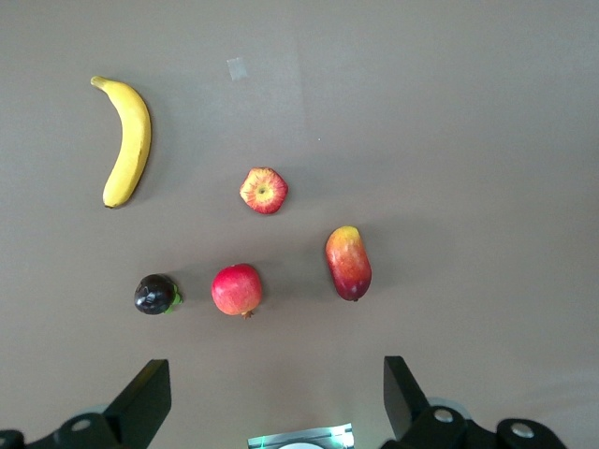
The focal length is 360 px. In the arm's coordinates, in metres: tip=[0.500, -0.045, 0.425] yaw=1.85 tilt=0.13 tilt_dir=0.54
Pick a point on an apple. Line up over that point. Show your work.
Apple: pixel (263, 191)
Spot straight below the gripper: (286, 209)
Gap right in the picture ≈ -0.032 m
Gap up in the picture ≈ 0.036 m
Picture right, in the arm's axes = (cos(yaw), sin(yaw)) = (cos(1.85), sin(1.85)) = (-0.276, 0.961)
Picture up, in the arm's axes = (-sin(yaw), cos(yaw)) = (-0.961, -0.276)
Move = gap right × picture right + gap up × picture up = -0.032 × (-0.276, 0.961) + 0.036 × (-0.961, -0.276) = (-0.026, -0.041) m
Target = tip + move = (0.500, -0.045) + (-0.026, -0.041) = (0.474, -0.086) m
Distance to move = √((-0.026)² + (-0.041)²) = 0.049 m
Lined up to begin with (within 0.02 m)? 0.049 ≥ 0.02, so no
